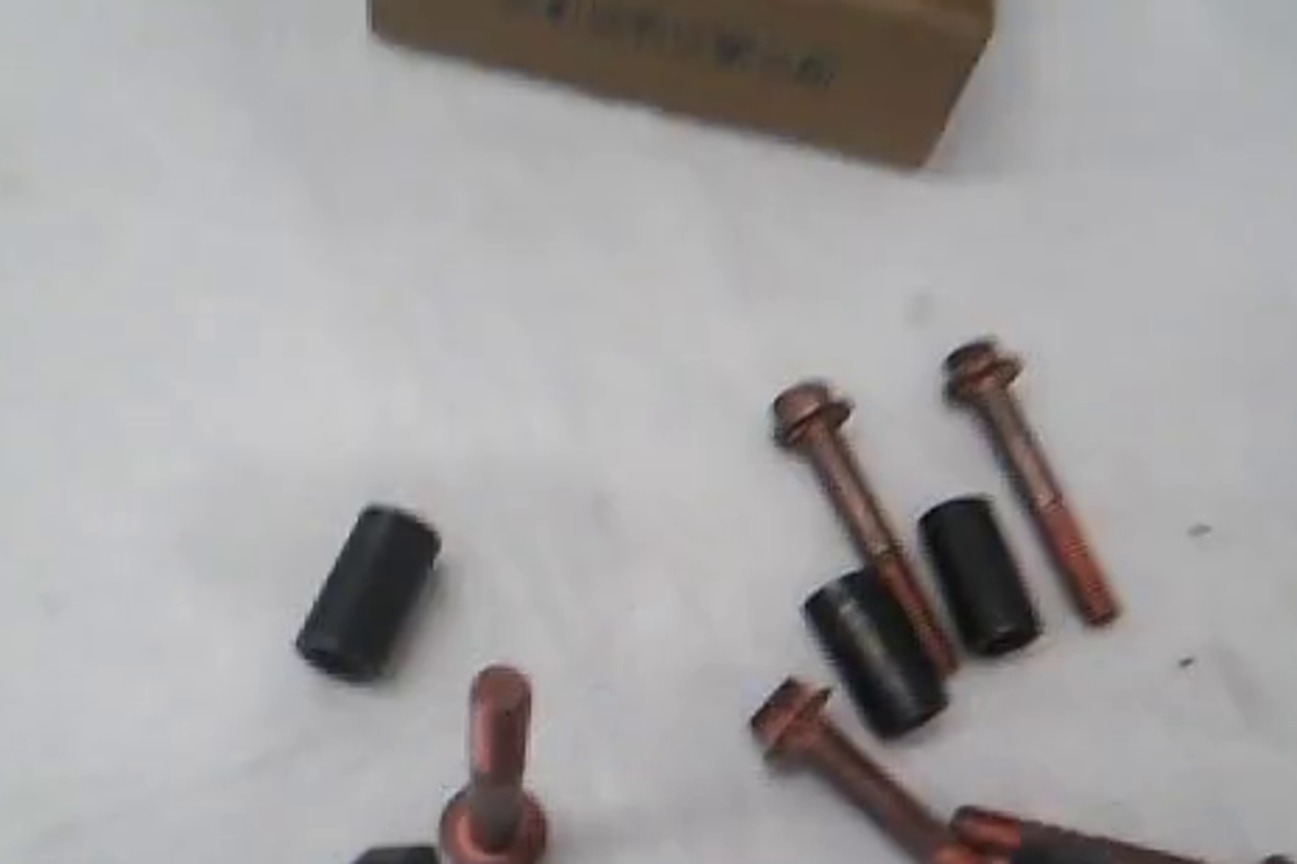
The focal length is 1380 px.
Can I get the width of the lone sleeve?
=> approx. 0.7 in
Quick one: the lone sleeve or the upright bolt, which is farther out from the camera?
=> the lone sleeve
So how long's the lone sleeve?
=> approx. 1.4 in
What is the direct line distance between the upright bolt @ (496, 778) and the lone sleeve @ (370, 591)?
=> approx. 2.3 in
